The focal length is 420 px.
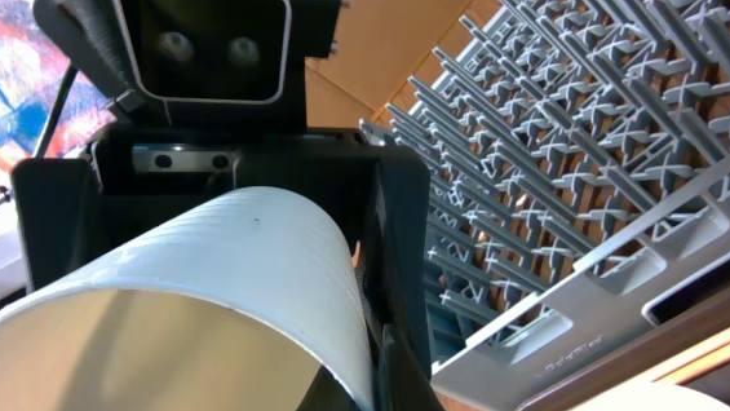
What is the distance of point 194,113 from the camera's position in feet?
0.456

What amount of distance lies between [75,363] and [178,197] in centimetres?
7.0

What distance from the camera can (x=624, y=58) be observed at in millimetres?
409

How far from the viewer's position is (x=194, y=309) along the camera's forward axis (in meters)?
0.119

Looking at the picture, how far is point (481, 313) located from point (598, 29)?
32.5 cm

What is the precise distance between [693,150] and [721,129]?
2.2 centimetres

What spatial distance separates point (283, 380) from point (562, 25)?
0.526m

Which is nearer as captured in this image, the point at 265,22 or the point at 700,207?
the point at 265,22

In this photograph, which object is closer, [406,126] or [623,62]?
[623,62]

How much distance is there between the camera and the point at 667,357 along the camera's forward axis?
0.922ft

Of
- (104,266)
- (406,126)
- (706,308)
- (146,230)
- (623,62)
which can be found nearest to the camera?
(104,266)

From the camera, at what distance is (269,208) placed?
11.2 centimetres

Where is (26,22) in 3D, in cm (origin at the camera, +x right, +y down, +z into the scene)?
(-63.7, -34.4, 77.9)

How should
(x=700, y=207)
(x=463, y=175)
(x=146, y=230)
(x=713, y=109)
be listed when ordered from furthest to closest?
(x=463, y=175)
(x=713, y=109)
(x=700, y=207)
(x=146, y=230)

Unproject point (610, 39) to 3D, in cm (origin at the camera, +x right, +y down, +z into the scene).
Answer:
(25.1, -17.0, 42.8)

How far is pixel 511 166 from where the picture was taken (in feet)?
1.579

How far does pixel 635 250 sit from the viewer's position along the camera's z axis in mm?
264

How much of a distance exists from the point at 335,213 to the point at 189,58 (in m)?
0.074

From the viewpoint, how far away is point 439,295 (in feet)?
1.431

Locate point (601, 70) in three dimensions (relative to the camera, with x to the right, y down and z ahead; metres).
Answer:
(0.222, -0.126, 0.393)

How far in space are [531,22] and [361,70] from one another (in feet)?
1.238

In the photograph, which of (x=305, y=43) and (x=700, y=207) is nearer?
(x=305, y=43)

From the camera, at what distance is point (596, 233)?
14.21 inches
